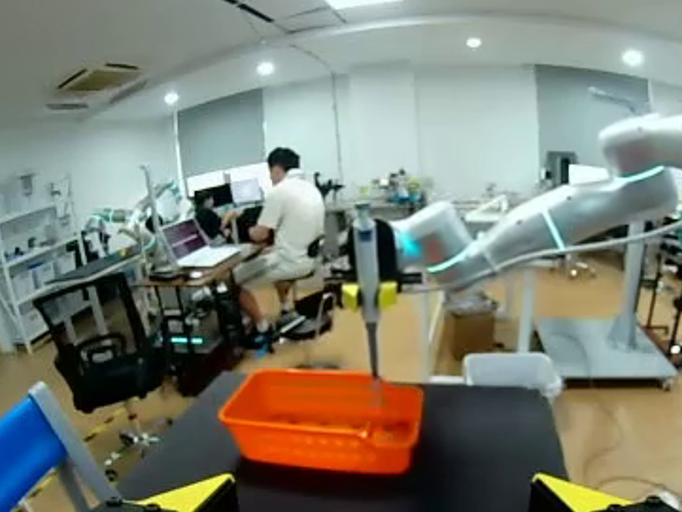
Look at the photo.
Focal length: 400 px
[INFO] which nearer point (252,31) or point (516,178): Point (252,31).
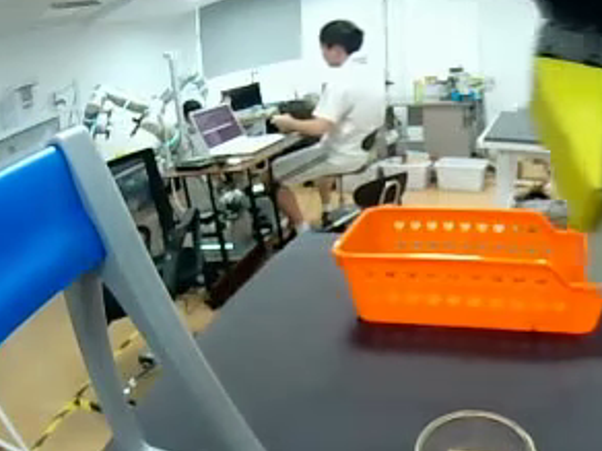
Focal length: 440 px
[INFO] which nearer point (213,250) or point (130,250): Point (130,250).
